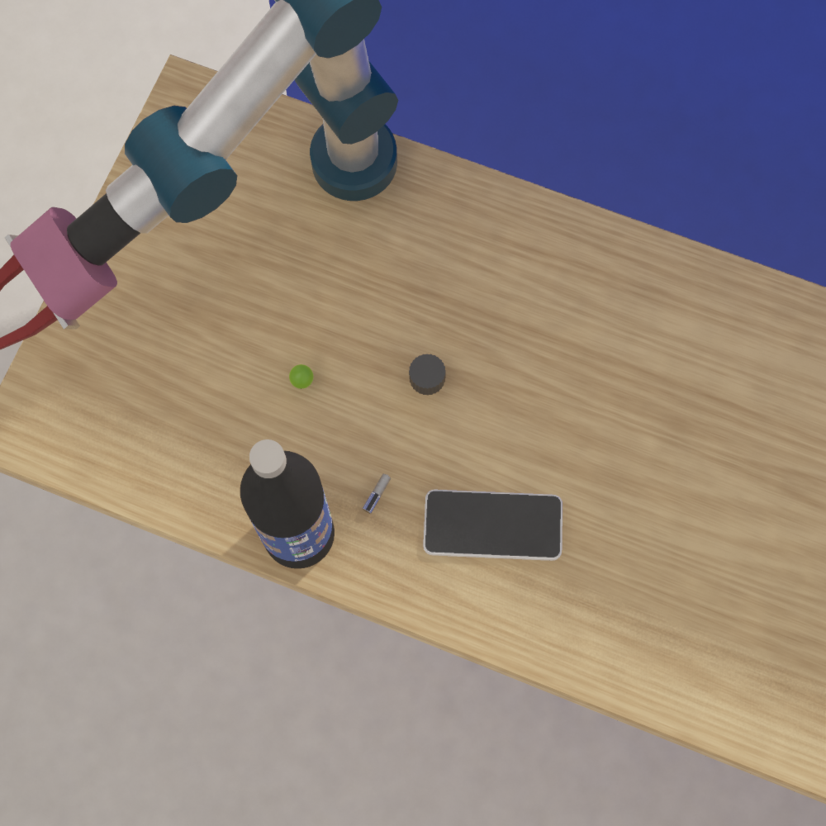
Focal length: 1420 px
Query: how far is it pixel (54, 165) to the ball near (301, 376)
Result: 1.35 metres
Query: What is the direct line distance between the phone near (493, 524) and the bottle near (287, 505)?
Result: 0.29 metres
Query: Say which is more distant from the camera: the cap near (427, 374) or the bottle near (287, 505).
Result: The cap
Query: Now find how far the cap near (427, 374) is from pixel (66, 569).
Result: 1.15 metres
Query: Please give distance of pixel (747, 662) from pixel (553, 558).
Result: 0.22 metres
